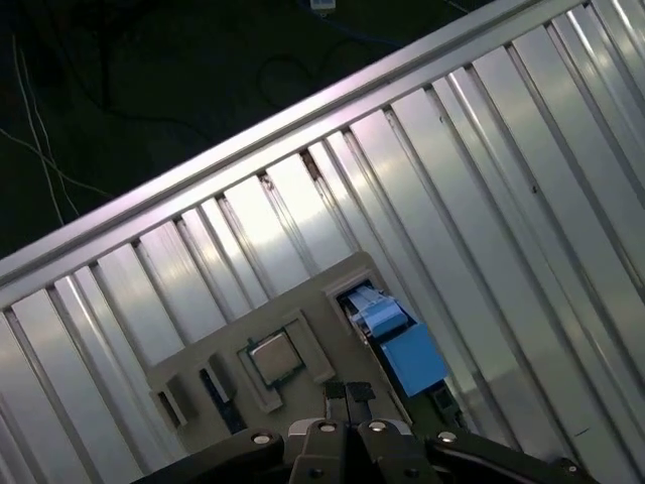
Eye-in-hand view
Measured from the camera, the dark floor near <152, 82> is 116 cm away.
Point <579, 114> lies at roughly 34 cm from the camera.
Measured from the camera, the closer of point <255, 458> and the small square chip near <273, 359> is point <255, 458>.
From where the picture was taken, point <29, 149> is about 117 cm away.
